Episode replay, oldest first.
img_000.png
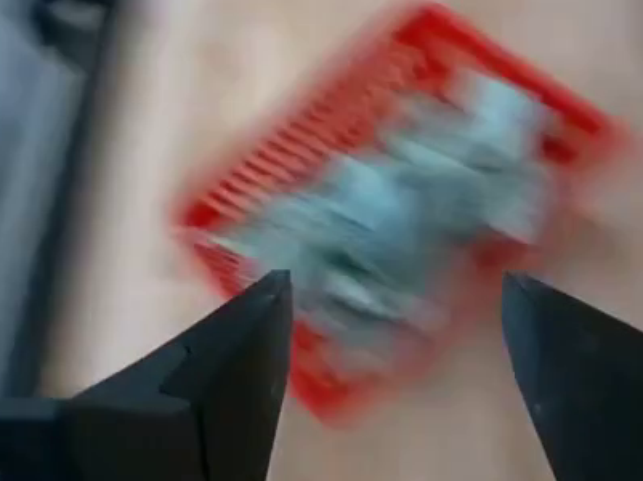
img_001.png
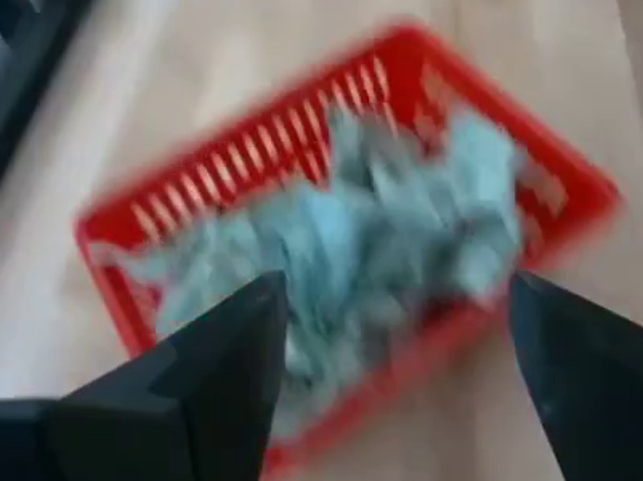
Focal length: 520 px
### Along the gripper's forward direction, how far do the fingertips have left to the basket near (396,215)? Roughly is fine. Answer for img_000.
80 mm

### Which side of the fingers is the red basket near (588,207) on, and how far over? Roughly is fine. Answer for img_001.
Right: 66 mm

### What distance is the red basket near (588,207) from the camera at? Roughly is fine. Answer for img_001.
166 mm

